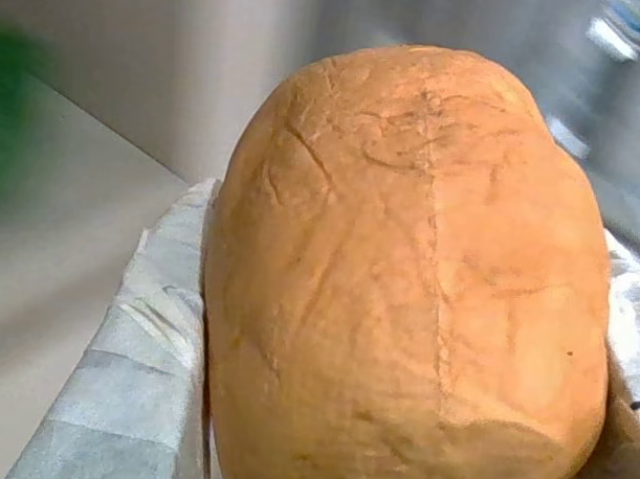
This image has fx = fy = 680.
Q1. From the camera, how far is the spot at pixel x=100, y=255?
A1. It's roughly 33.6 cm from the lens.

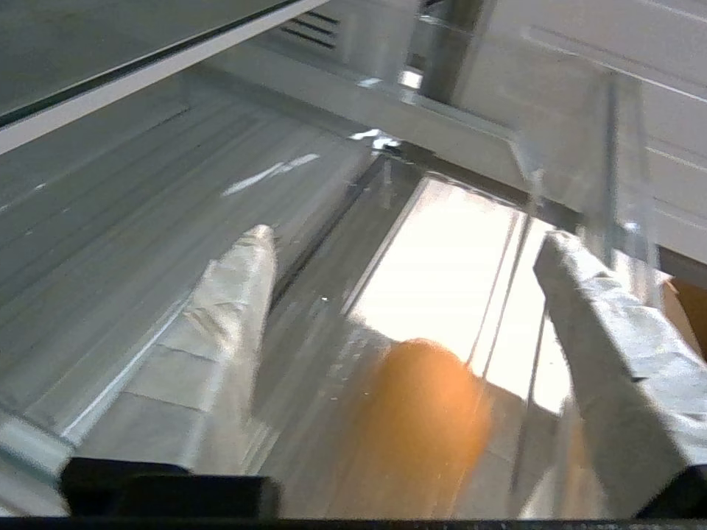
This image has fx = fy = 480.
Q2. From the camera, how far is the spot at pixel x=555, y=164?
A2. It's roughly 44.4 cm from the lens.

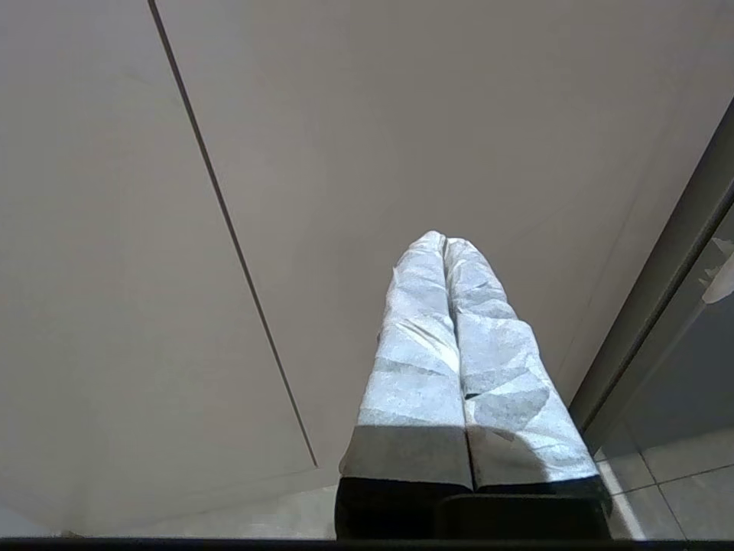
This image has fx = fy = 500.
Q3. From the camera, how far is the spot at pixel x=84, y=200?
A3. It's roughly 47.2 cm from the lens.

